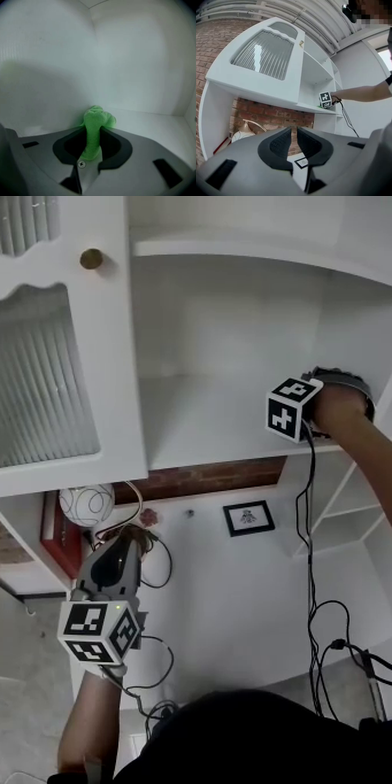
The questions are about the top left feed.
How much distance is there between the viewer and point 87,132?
93 millimetres

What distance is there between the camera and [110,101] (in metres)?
0.21

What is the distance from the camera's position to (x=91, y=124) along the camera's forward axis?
96 mm

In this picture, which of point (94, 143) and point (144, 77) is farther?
point (144, 77)

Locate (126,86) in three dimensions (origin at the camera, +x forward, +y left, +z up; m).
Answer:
(0.163, -0.085, 0.034)

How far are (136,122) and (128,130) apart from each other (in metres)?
0.04

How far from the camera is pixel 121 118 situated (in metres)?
0.16

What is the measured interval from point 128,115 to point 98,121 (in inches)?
4.51

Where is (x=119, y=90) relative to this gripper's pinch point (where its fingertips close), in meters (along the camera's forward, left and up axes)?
(0.072, -0.084, 0.075)

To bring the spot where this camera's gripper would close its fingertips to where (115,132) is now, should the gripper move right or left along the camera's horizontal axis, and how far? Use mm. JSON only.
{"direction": "right", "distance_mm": 40}

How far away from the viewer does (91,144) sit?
9.1 cm

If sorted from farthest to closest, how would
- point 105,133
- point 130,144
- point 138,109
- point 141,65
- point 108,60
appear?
point 138,109
point 108,60
point 141,65
point 105,133
point 130,144

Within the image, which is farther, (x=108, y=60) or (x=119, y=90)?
(x=119, y=90)

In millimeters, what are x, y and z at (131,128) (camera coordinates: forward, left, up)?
(124, -84, -74)

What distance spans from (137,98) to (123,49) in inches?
5.72

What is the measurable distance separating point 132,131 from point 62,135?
14.2 centimetres

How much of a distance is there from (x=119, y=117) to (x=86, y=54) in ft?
0.61

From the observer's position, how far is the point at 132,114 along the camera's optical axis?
165 mm

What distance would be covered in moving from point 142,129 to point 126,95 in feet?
0.35

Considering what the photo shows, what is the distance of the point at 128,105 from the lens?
0.18 meters

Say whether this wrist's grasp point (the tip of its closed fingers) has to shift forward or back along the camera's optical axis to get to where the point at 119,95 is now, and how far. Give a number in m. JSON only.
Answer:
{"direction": "forward", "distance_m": 0.079}

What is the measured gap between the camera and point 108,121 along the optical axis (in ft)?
0.38

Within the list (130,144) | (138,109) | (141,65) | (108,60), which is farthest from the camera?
(138,109)

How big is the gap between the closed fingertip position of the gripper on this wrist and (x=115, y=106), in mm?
128

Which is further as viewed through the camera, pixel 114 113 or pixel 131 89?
pixel 114 113

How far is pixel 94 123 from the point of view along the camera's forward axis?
97mm

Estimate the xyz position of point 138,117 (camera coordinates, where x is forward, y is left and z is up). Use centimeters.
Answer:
(14.6, -11.7, -5.8)
